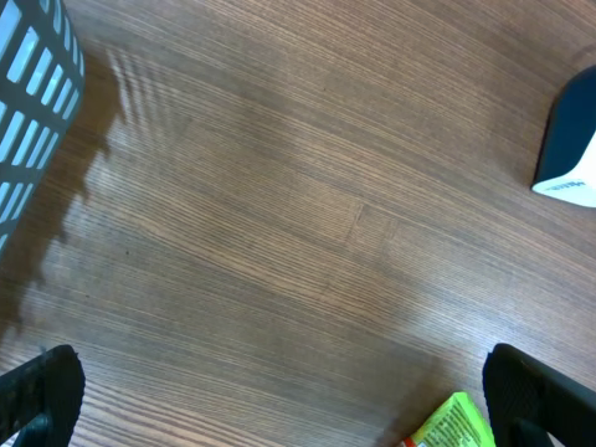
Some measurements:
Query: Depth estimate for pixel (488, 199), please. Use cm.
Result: around 38.3 cm
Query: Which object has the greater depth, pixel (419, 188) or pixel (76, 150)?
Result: pixel (419, 188)
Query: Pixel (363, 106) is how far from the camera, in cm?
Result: around 35.1 cm
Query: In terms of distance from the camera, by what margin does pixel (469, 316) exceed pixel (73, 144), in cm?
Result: around 8.6 cm
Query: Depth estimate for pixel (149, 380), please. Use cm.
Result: around 31.7 cm
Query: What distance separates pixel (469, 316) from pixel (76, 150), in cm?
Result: around 36.9 cm
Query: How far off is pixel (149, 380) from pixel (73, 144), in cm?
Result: around 19.3 cm
